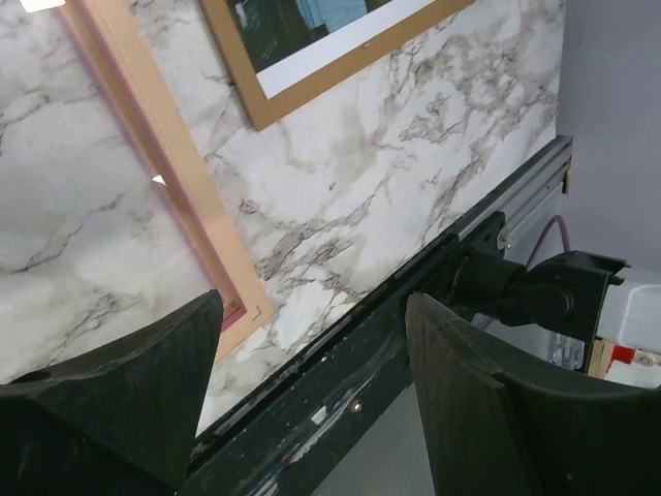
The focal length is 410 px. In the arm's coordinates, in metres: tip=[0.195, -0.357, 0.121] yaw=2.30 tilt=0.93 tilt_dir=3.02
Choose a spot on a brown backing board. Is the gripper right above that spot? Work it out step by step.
Brown backing board: at (264, 111)
Spot straight below the gripper: (186, 245)
Error right in the image ≈ 0.051 m
Error up in the image ≈ 0.069 m
Image right, in the arm's axes = (cos(yaw), sin(yaw)) = (cos(2.30), sin(2.30)) = (-0.666, 0.746)
Image up, in the arm's axes = (-sin(yaw), cos(yaw)) = (-0.746, -0.666)
Move = error right · image right + error up · image up = 0.051 · (-0.666, 0.746) + 0.069 · (-0.746, -0.666) = (-0.085, -0.008) m
Target = tip + move = (0.195, -0.357) + (-0.085, -0.008) = (0.110, -0.365) m
Length of the move = √((-0.085)² + (-0.008)²) = 0.085 m
Lined up (within 0.02 m)? 0.085 ≥ 0.02, so no
